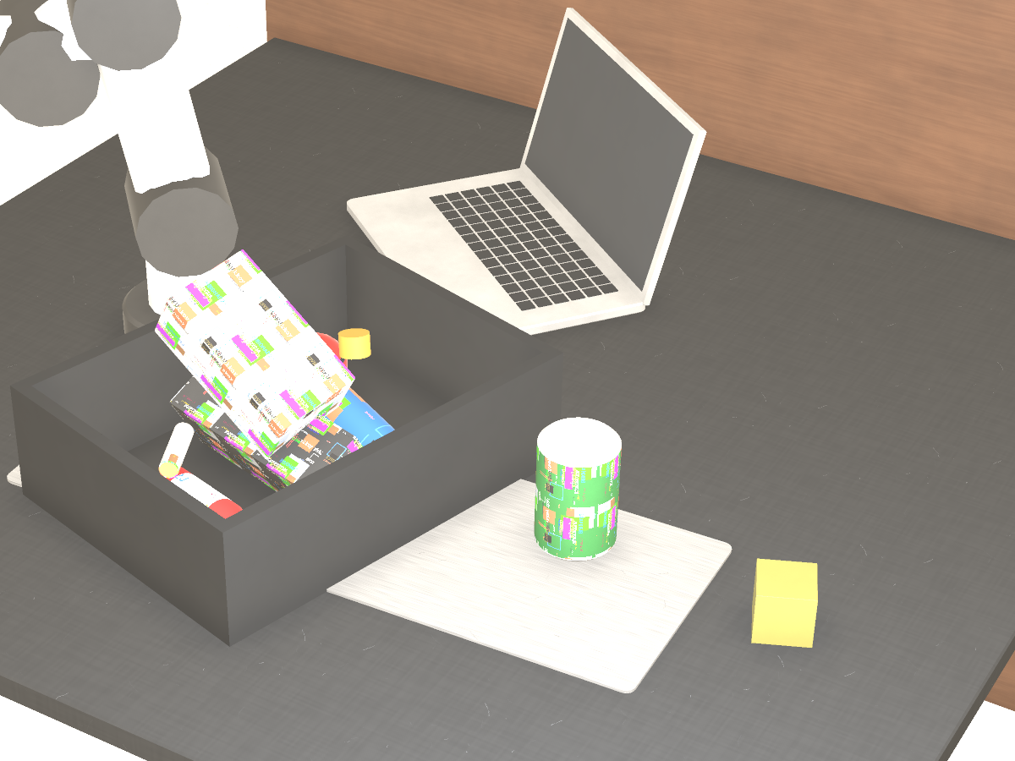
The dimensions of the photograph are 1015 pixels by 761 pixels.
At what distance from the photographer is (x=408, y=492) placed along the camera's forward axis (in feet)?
6.533

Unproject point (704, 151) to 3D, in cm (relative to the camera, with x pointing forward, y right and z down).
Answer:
(266.9, 23.3, -27.1)

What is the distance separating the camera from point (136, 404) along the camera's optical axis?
2.114 metres

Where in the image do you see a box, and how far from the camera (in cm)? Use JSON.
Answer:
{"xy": [253, 353], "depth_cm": 198.3}

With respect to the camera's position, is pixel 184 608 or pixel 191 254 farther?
pixel 191 254

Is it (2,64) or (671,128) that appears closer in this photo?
(2,64)

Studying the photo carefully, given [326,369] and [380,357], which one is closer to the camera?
[326,369]

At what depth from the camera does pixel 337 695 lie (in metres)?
1.851

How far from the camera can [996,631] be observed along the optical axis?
76.29 inches

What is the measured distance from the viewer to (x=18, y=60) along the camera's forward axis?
2.108 m

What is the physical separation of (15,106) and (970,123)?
1.032m

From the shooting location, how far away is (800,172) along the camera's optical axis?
8.577ft

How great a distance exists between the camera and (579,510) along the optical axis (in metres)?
1.967

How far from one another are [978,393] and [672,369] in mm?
305

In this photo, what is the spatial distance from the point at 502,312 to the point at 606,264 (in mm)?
153

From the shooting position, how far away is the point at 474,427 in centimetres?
202.2

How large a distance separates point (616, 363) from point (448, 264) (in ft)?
0.804

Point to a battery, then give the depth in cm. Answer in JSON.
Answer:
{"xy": [176, 450], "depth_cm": 202.9}

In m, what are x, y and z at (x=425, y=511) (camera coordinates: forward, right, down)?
(2.020, -0.074, 0.118)
